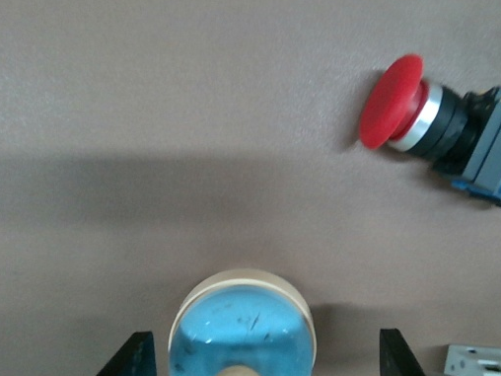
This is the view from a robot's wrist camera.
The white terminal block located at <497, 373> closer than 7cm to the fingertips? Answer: no
